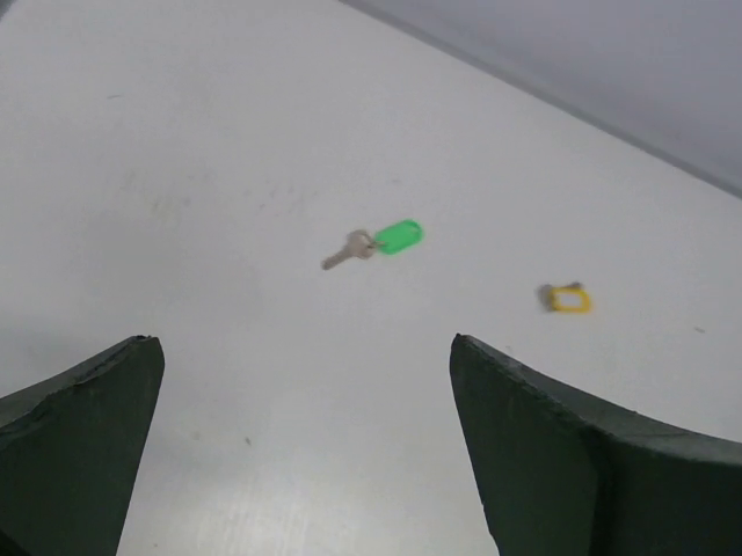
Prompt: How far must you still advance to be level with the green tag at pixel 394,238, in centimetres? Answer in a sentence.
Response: Measured along the approach axis, the fingertips are short of the green tag at pixel 394,238 by 22.0 cm.

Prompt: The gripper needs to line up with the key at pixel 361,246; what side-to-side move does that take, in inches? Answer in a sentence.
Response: The arm's lateral step to align the jaws with the key at pixel 361,246 is 1.7 in right.

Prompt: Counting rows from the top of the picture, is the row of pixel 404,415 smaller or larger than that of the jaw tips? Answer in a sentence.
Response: The row number is larger for pixel 404,415.

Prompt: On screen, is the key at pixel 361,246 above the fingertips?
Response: Yes.

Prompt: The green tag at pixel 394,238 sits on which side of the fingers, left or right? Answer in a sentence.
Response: To center on the green tag at pixel 394,238, the arm must translate right.

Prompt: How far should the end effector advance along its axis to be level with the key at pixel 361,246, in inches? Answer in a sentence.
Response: The along-axis distance from the fingertips to the key at pixel 361,246 works out to 8.2 in.

